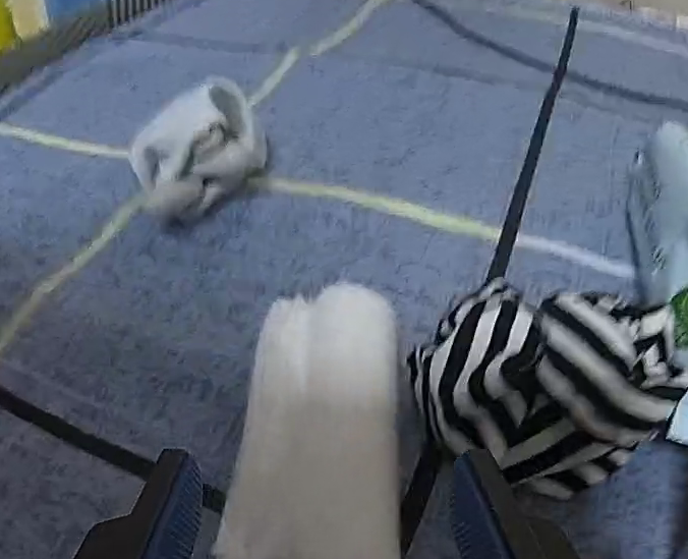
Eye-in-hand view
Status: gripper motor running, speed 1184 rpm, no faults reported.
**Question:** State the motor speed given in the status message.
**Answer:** 1184 rpm

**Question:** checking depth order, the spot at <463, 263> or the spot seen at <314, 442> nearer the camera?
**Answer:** the spot seen at <314, 442>

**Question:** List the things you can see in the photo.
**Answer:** A crumpled whitish cloth, a long cream-white fuzzy item, a bunched striped cloth, a pale item at the right edge and two gripper fingers are on or above a blue-grey surface with yellow and dark lines.

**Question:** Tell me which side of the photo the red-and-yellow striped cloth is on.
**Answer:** The striped cloth is black and white; it's on the right.

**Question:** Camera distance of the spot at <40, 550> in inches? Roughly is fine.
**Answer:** 6 inches

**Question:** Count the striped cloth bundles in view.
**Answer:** One

